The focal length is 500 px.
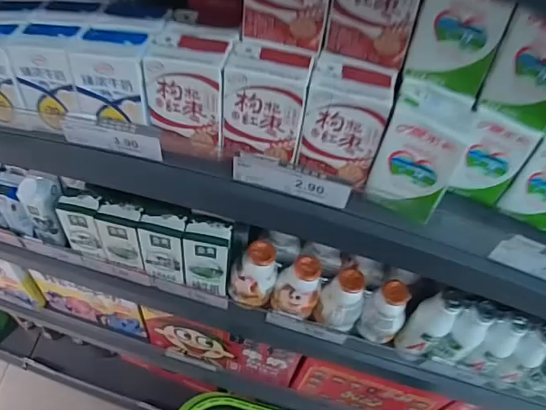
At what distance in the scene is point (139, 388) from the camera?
124.7 cm

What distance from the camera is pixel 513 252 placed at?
404 mm

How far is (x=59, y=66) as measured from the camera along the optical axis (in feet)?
1.280

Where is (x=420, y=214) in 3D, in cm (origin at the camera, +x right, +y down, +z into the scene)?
(13.3, 0.5, 43.1)

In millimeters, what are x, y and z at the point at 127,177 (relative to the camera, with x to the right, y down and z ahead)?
(-178, -37, 597)

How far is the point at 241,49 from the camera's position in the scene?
386 millimetres

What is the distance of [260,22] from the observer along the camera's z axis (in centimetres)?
38.2

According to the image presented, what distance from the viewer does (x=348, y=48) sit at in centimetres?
38.8

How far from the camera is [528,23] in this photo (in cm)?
31.8

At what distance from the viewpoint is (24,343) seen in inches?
48.96

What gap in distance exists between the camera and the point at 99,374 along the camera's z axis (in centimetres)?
124.0
